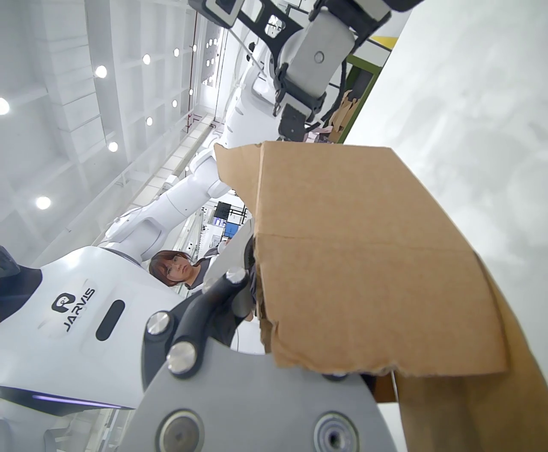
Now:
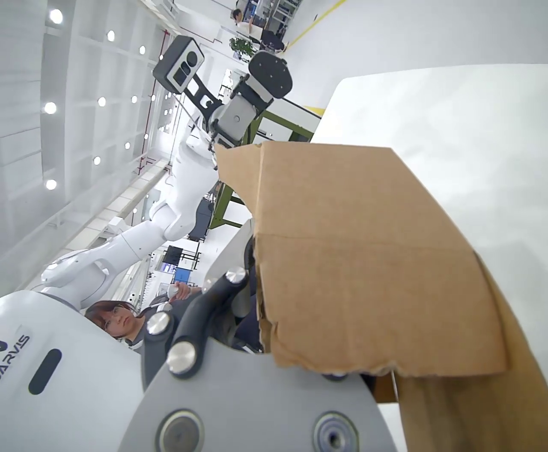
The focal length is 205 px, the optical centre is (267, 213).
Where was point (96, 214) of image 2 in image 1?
[154, 173]
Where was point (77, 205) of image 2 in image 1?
[137, 164]
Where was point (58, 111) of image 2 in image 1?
[108, 74]
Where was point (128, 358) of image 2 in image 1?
hidden
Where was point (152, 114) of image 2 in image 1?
[194, 66]
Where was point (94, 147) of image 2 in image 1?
[145, 108]
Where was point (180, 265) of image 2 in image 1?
[229, 220]
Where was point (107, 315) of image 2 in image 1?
[168, 263]
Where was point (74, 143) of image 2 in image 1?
[127, 105]
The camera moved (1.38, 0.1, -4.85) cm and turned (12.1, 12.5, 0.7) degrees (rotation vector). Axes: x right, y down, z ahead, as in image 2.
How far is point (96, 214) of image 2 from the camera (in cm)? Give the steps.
Match in image 1: (154, 173)
Lens distortion: too large to triangulate
Estimated depth ≈ 550.6 cm
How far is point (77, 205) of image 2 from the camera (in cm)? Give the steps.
Match in image 1: (137, 164)
Lens distortion: too large to triangulate
Estimated depth ≈ 494.9 cm
